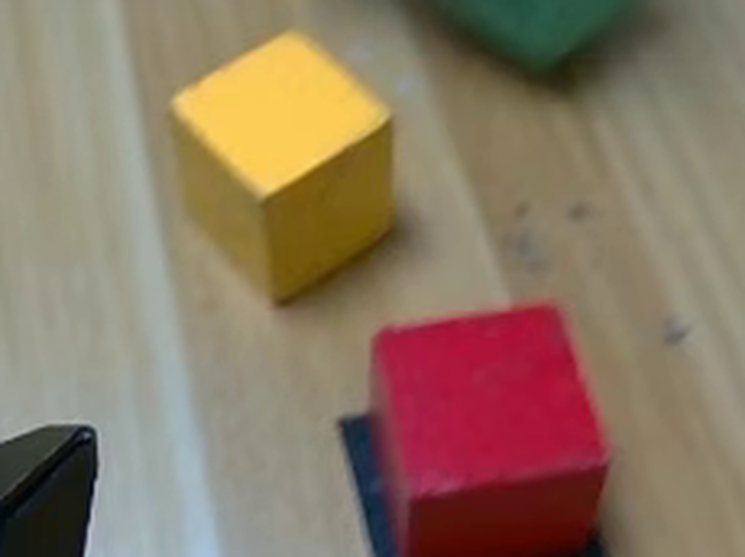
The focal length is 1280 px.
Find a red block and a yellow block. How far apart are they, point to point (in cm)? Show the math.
Red block: at (481, 406), depth ≈ 24.8 cm
Yellow block: at (280, 137), depth ≈ 28.8 cm
Offset in the image plane ≈ 7.3 cm
Depth offset = 28.8 − 24.8 = 4.0 cm
Distance = √(offset in the image plane² + depth offset²) = √(7.3² + 4.0²) = 8.3 cm
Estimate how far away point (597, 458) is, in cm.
24.3
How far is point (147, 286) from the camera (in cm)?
31.2
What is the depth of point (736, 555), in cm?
27.0
